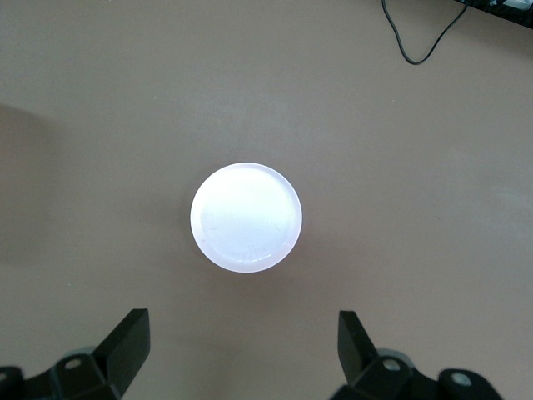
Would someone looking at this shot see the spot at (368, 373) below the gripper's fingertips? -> yes
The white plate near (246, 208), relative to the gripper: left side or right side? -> left
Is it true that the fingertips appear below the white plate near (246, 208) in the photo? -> yes
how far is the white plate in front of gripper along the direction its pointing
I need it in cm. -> around 38.7 cm
